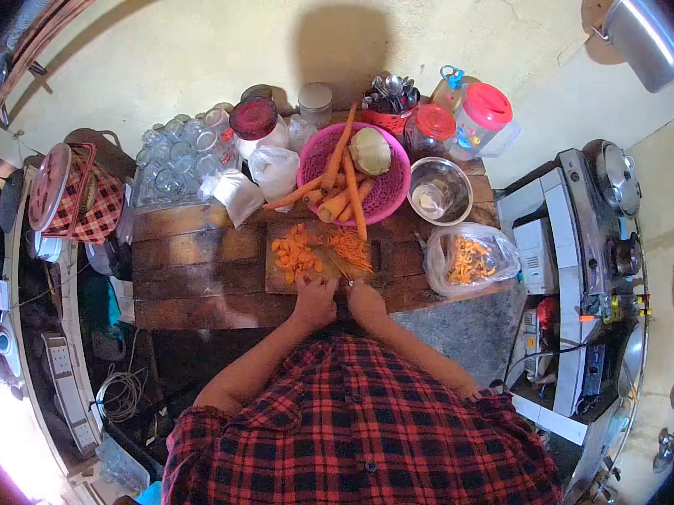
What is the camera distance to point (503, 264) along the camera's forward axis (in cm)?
61.8

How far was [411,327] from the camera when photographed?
1393mm

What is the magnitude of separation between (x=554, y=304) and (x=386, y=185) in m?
1.42

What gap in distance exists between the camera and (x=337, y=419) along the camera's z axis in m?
0.20

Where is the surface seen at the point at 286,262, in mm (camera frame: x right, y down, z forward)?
(-115, 24, 591)

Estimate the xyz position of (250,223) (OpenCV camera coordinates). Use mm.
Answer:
(-218, -73, 630)

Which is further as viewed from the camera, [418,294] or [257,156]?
[418,294]

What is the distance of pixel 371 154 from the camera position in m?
0.55

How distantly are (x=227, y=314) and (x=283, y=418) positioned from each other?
44.9cm

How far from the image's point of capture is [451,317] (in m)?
1.42

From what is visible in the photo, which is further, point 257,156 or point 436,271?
point 436,271

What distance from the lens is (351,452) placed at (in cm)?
16.9

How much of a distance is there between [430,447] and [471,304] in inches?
58.58

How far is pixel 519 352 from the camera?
4.613ft

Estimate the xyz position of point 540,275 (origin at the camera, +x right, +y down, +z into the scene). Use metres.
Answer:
(1.310, 0.156, 1.292)

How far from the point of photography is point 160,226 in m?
0.64

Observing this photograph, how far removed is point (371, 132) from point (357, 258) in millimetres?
293

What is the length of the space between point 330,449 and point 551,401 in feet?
5.51

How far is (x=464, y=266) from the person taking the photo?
24.65 inches

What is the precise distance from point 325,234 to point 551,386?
1.69 metres

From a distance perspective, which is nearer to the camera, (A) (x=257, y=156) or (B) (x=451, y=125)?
(A) (x=257, y=156)
